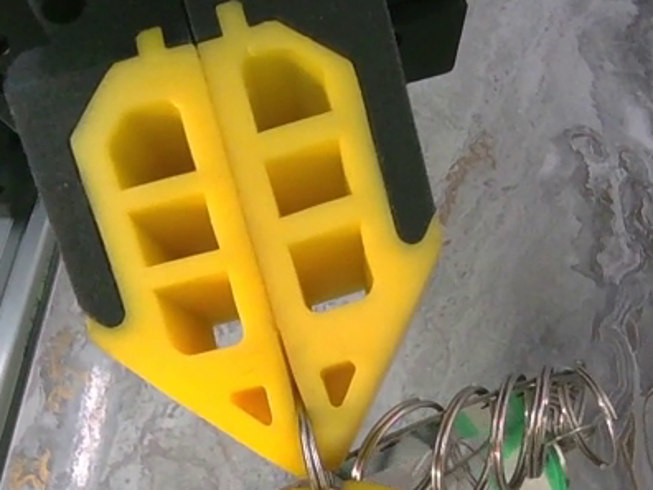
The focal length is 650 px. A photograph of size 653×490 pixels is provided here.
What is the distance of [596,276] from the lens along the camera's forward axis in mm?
315

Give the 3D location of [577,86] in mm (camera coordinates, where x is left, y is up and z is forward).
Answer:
(-151, 95, 390)

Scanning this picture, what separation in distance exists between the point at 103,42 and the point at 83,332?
0.225 meters

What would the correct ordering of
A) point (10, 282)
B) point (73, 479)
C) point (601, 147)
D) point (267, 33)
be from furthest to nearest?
point (601, 147), point (10, 282), point (73, 479), point (267, 33)

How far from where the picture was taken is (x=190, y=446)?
0.863 ft

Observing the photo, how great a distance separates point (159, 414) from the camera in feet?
0.885

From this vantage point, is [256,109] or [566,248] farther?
[566,248]

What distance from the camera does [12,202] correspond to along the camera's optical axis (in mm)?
322

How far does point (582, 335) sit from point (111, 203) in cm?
26.0

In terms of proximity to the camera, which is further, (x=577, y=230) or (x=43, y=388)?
(x=577, y=230)

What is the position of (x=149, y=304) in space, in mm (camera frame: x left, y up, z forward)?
(24, -8, 89)

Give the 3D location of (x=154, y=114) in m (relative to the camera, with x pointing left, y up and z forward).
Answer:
(0.024, 0.018, 0.090)

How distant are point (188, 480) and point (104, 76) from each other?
205mm

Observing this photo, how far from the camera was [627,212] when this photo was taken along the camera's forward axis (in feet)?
1.107

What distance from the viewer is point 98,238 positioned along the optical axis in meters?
0.089

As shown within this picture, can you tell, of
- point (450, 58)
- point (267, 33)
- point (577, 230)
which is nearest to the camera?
point (267, 33)

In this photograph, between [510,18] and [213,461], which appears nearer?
[213,461]

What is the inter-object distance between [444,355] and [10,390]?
191mm

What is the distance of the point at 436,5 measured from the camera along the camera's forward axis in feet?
0.432

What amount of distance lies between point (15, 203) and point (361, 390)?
0.286 m

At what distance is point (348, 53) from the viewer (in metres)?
0.089

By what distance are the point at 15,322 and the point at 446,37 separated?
24.2 cm

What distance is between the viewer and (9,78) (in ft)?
0.293
